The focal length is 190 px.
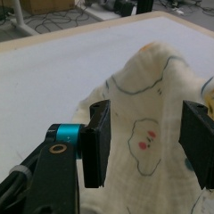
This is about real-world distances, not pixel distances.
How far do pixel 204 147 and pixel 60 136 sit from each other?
57 mm

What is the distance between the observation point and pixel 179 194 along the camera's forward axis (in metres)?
0.118

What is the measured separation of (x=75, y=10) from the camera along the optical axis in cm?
234.2

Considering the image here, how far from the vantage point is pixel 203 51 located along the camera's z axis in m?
0.385

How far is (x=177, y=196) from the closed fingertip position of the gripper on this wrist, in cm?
5.5

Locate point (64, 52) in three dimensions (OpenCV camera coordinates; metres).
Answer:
(-0.070, -0.093, 0.336)

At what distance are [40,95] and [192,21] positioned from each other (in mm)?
2693

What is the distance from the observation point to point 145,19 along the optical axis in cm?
49.0

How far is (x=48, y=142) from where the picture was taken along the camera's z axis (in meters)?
0.076

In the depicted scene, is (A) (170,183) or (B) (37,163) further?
(A) (170,183)

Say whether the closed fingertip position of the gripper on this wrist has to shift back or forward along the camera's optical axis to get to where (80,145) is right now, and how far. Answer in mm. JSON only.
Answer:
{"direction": "back", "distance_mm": 35}

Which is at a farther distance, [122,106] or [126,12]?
[126,12]

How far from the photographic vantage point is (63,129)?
80mm

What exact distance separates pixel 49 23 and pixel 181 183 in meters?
2.169

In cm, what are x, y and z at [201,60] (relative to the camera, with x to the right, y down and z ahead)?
(18.2, -9.1, 35.6)

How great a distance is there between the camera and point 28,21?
200.1 centimetres

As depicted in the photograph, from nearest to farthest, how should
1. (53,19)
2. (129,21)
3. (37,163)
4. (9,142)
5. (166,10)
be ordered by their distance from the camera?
1. (37,163)
2. (9,142)
3. (129,21)
4. (53,19)
5. (166,10)

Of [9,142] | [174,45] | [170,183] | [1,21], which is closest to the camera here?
[170,183]

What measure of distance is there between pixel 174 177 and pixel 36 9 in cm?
238.1

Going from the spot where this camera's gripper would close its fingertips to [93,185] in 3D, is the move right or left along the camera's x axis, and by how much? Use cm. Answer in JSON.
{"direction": "left", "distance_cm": 2.7}

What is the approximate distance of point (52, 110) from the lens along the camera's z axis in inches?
9.31

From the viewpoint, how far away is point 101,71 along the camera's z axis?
301mm

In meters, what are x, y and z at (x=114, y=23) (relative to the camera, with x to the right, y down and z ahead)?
(0.021, -0.214, 0.496)

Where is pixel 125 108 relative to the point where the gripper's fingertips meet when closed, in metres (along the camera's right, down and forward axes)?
(-0.005, -0.006, 0.061)

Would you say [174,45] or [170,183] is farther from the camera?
[174,45]

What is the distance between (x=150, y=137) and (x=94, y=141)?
0.100 meters

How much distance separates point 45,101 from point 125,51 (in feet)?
0.596
